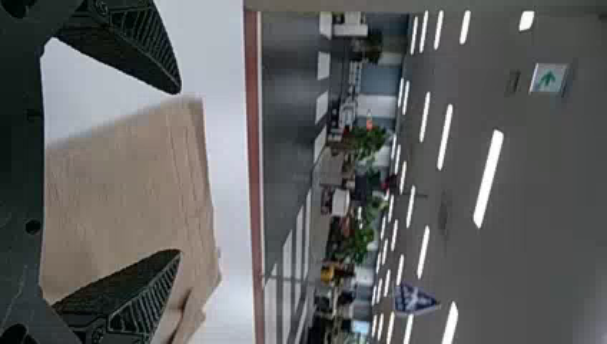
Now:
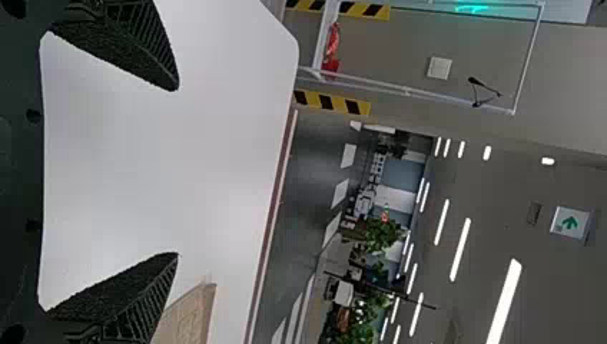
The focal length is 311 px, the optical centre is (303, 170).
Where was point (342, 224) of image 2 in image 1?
[329, 137]
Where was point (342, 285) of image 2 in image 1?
[339, 194]
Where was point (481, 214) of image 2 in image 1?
[463, 97]
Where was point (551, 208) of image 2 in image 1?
[530, 69]
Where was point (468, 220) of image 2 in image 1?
[450, 106]
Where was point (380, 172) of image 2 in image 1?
[358, 82]
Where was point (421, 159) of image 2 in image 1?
[398, 60]
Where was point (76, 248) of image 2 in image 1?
out of view
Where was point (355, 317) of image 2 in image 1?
[356, 223]
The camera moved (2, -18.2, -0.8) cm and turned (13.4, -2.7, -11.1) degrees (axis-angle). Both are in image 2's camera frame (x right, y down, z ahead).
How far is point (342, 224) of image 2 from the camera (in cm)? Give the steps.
In image 1: (329, 137)
Lens distortion: small
With the camera's turn undone = (329, 137) rotated by (-13.4, 2.7, 11.1) degrees = (343, 217)
Disparity in y = 217 − 224 = -7 px, too small to triangulate
Depth ≈ 923.4 cm
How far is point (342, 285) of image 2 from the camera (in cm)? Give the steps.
In image 1: (339, 194)
Lens distortion: small
With the camera's turn undone = (339, 194) rotated by (-13.4, 2.7, 11.1) degrees = (343, 278)
Disparity in y = 278 − 285 = -7 px, too small to triangulate
Depth ≈ 725.0 cm
